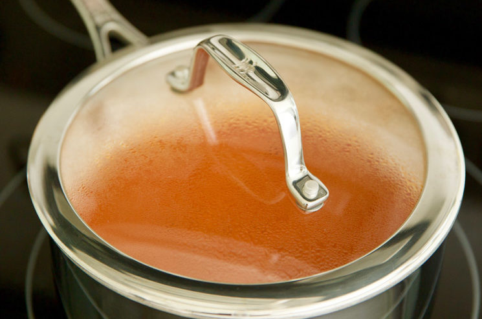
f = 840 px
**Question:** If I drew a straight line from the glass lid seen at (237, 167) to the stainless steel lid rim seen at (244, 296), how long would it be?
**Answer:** 8.2 cm

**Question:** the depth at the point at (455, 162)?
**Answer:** 41.5 cm

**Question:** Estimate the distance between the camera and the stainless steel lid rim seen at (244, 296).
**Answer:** 35.9 cm

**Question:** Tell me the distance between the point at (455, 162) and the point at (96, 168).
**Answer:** 18.0 cm

